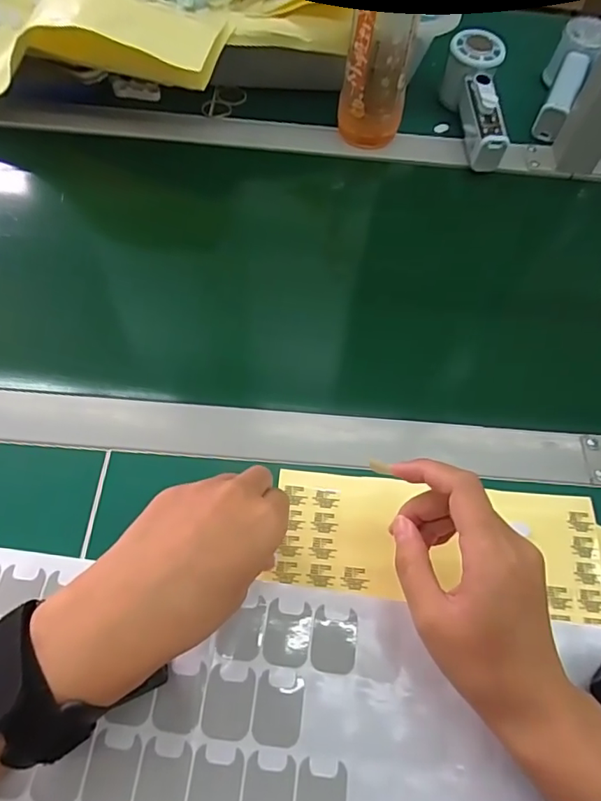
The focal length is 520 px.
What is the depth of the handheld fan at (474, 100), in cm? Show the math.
Edges: (470, 28), (476, 172)
Real size ~ 15.0 cm
Size in the image = sqrt((476 - 470)**2 + (172 - 28)**2) = 144 px
Depth = focal length * real size / size in the image = 520 * 15.0 / 144 = 54.2 cm
